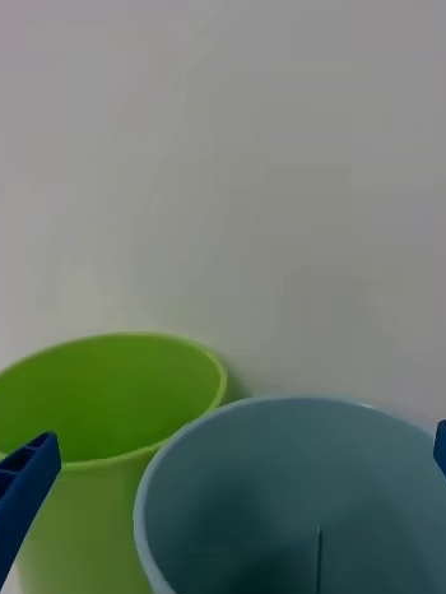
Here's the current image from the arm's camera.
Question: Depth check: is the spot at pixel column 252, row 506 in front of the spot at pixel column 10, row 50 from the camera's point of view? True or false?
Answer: true

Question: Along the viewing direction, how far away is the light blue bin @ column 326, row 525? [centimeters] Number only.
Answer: 32

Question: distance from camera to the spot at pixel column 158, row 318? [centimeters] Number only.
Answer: 41

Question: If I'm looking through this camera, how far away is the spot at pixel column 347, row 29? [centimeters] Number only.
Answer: 26

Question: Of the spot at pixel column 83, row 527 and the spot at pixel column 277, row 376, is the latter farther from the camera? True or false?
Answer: true

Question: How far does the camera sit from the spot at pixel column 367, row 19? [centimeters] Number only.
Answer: 25

